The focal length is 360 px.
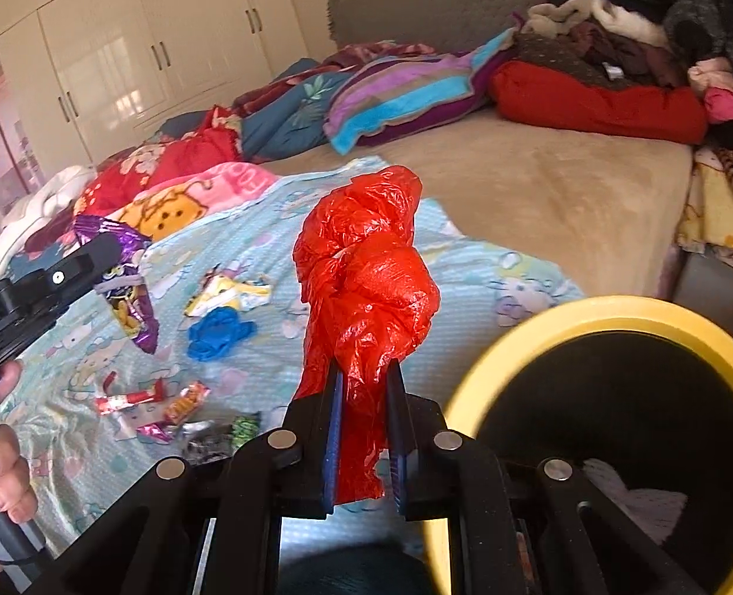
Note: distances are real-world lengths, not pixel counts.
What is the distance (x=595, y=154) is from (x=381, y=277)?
596mm

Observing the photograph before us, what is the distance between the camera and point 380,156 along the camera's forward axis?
2.300ft

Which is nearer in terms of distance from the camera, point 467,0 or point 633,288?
point 633,288

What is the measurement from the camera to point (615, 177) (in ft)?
1.42

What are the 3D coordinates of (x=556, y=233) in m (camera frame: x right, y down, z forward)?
(0.223, -0.072, 0.376)

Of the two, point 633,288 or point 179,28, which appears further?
point 179,28

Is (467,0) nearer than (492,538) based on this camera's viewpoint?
No

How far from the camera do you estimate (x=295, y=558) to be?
0.21 m

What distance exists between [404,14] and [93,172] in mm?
1610

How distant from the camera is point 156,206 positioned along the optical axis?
1.986 feet

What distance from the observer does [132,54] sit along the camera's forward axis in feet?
5.76

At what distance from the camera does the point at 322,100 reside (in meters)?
0.89

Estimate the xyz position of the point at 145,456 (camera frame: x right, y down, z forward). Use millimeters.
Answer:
(-201, 148, 261)

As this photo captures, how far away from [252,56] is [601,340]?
3066 mm

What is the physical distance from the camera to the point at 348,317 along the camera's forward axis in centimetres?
11.9

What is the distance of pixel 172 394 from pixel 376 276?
0.987 ft

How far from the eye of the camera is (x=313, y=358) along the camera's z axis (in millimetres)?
124

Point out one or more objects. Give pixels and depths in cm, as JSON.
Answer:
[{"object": "purple wrapper", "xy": [132, 301], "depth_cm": 15.9}, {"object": "crumpled red plastic bag", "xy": [367, 271], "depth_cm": 12.8}, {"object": "yellow-rimmed bin", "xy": [490, 365], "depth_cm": 21.9}]
